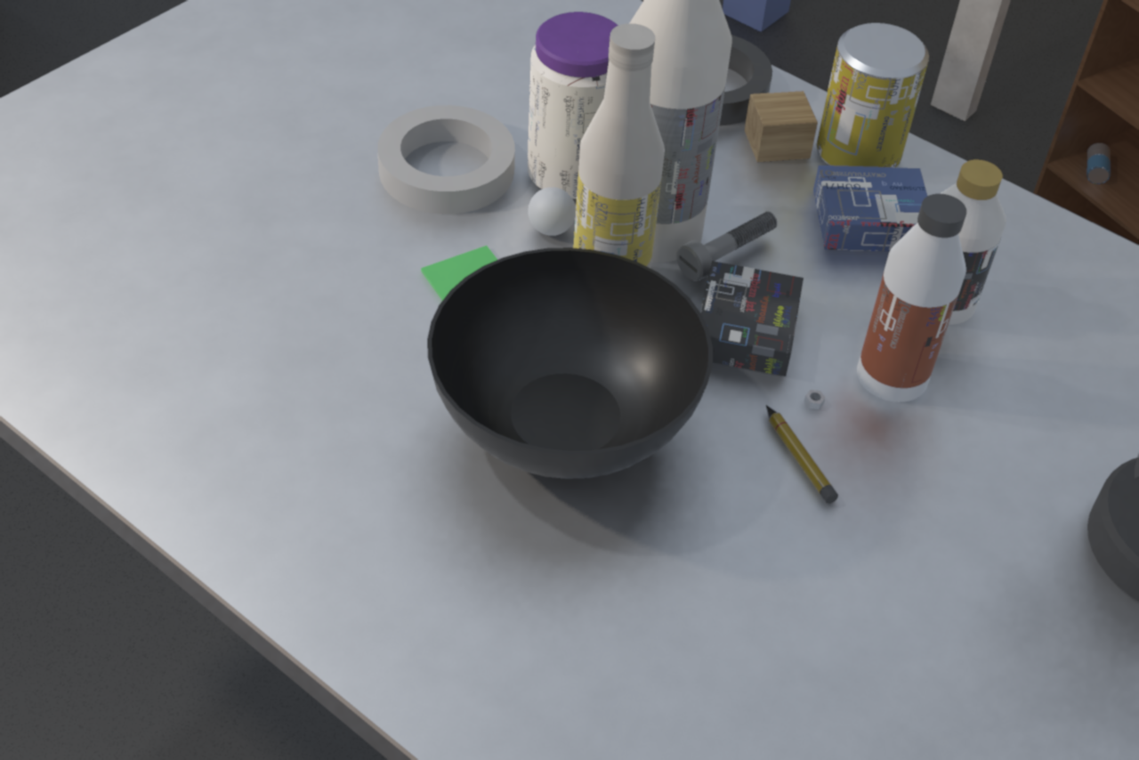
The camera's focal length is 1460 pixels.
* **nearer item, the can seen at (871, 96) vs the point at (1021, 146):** the can seen at (871, 96)
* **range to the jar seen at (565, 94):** 112.2 cm
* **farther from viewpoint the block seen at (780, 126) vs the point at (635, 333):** the block seen at (780, 126)
